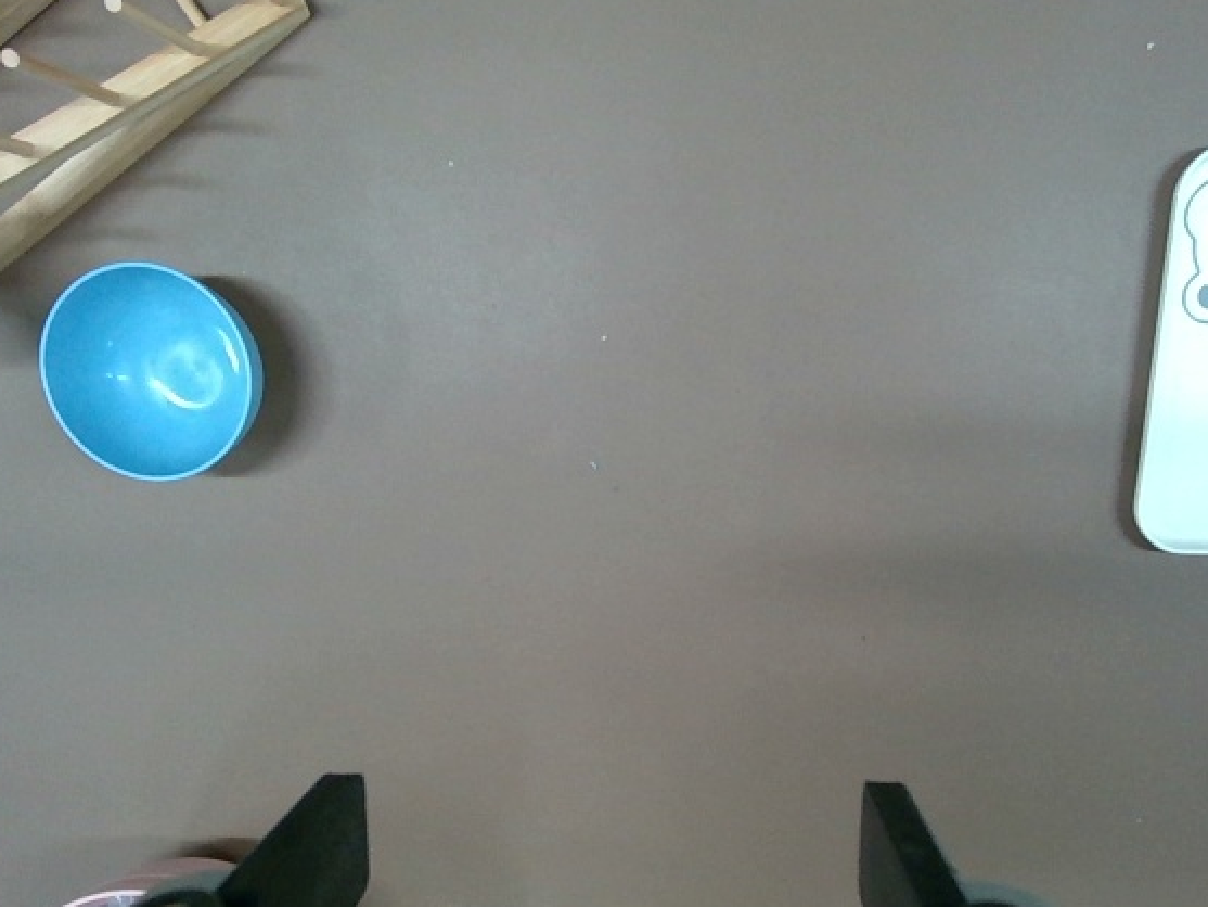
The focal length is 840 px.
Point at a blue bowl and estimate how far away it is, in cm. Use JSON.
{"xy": [148, 361], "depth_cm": 55.4}
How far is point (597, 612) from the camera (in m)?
0.598
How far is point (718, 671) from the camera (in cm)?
60.5
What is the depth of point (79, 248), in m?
0.559
